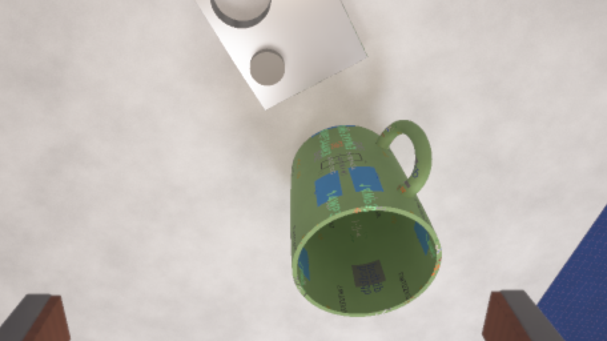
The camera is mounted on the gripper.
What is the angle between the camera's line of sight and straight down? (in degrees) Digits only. 34
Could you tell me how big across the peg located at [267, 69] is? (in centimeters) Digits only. 2.3
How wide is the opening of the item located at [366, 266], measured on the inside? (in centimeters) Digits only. 8.6
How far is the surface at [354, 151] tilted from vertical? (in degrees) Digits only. 3
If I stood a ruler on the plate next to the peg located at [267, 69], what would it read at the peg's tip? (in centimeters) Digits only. 0.6
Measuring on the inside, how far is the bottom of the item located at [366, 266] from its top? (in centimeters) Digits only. 10.4
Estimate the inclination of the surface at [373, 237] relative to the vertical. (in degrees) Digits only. 3
